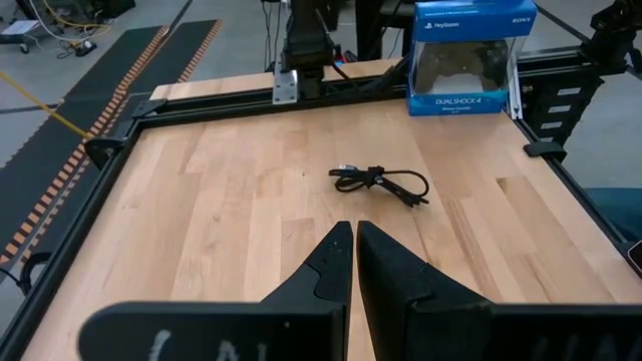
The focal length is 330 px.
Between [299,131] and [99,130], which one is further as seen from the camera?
[99,130]

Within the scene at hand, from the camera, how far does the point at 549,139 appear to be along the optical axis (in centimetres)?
76.2

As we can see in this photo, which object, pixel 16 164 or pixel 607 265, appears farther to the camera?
pixel 16 164

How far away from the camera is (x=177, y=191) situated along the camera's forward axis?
1.766 ft

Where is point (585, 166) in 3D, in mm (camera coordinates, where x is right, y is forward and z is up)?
(1282, 1575, 83)

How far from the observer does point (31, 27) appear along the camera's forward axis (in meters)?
3.384

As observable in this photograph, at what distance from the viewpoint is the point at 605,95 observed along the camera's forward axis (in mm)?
1958

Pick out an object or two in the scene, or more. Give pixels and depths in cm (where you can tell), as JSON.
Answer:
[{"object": "blue controller box", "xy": [471, 60], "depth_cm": 55.0}, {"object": "black loosely bundled cable", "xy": [381, 183]}]

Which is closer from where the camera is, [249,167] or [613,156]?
[249,167]

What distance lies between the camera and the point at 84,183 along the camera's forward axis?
1.823 metres

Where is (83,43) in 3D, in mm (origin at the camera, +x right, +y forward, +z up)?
(-2411, 3230, 1410)

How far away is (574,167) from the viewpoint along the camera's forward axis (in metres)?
1.577

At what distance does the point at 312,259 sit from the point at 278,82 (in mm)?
677

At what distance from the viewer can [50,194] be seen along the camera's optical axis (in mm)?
1791

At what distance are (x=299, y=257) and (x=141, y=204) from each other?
0.287 m

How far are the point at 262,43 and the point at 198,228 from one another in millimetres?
2798

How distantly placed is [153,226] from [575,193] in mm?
622

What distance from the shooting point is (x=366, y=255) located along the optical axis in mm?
90
